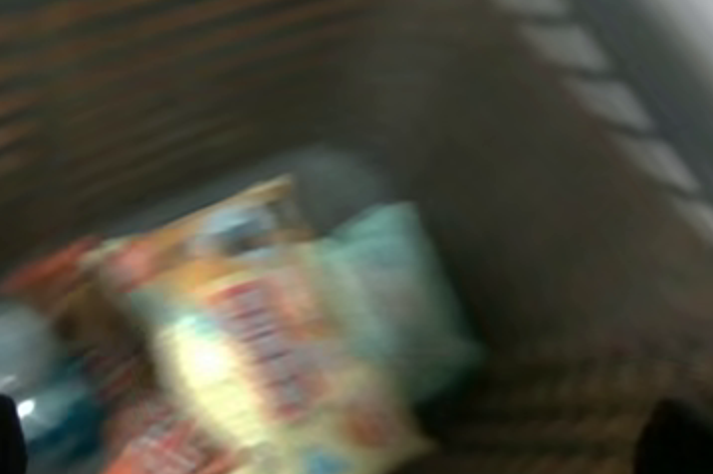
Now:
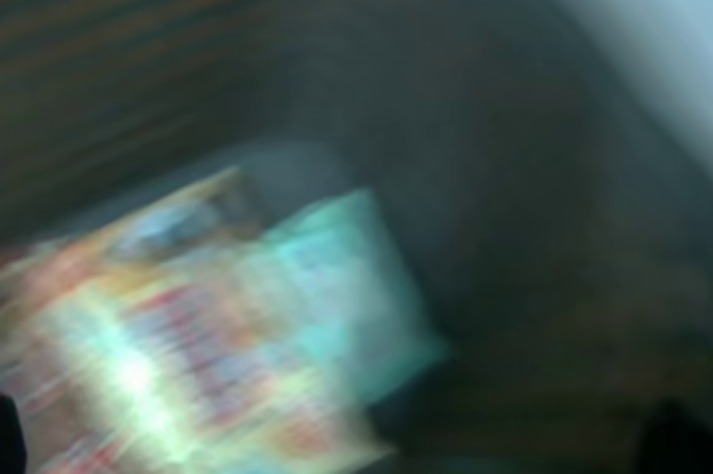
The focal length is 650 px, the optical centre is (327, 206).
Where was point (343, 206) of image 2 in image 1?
[391, 215]
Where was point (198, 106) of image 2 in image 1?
[273, 113]
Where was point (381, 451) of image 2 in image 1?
[427, 446]
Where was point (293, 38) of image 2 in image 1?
[369, 55]
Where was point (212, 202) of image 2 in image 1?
[269, 206]
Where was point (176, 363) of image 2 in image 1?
[249, 353]
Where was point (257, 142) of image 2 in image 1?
[311, 152]
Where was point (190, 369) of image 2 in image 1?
[261, 359]
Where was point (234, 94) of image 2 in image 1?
[305, 104]
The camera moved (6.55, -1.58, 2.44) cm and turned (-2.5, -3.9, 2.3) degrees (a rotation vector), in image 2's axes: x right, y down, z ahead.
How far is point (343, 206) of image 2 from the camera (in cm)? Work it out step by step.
Match in image 1: (391, 215)
Lens distortion: small
With the camera's turn undone = (391, 215) rotated by (2.5, 3.9, -2.3) degrees = (436, 183)
Shift in x = 436 − 343 = 93 px
Pixels from centre = 436 − 327 = 109 px
Depth = (focal length × move right − pixels from centre × move ahead) / shift = (650 × 6.55 − 109 × 2.44) / 93 = (4257.5 − 265.96) / 93 = 3991.54 / 93 = 42.9 cm
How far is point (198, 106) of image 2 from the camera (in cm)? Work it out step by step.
Match in image 1: (273, 113)
Lens distortion: small
With the camera's turn undone = (273, 113) rotated by (2.5, 3.9, -2.3) degrees = (313, 86)
Shift in x = 313 − 198 = 115 px
Pixels from centre = 313 − 327 = -14 px
Depth = (focal length × move right − pixels from centre × move ahead) / shift = (650 × 6.55 − (-14) × 2.44) / 115 = (4257.5 − (-34.16)) / 115 = 4291.66 / 115 = 37.3 cm
